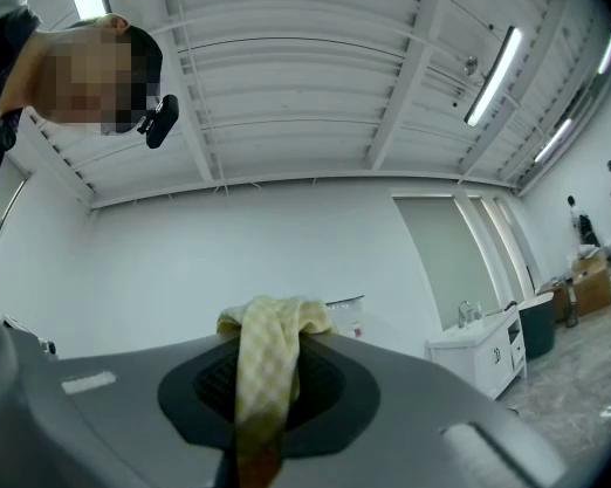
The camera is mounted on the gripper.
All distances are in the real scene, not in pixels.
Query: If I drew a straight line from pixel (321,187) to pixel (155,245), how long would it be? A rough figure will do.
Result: approx 2.0 m
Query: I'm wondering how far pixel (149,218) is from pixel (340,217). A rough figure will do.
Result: The distance is about 2.2 m.
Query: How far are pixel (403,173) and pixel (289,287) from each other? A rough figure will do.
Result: It's about 2.0 m.
